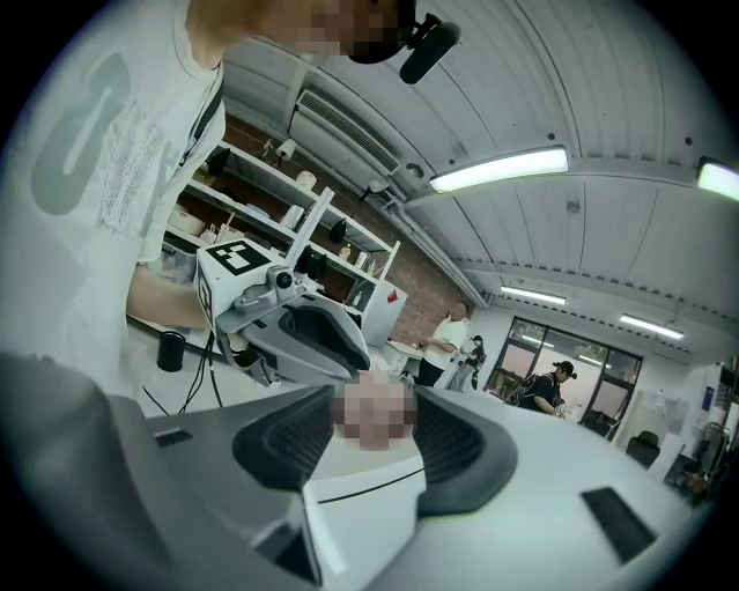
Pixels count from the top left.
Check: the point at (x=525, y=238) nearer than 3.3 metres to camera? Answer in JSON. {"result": true}
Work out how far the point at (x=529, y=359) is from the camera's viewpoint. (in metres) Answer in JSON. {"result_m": 3.144}
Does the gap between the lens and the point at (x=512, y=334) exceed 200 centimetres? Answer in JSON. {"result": true}
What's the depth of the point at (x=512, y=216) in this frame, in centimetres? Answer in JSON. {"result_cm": 178.6}
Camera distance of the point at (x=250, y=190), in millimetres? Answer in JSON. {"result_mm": 1251}
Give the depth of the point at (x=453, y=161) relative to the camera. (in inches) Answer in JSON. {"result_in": 50.2}
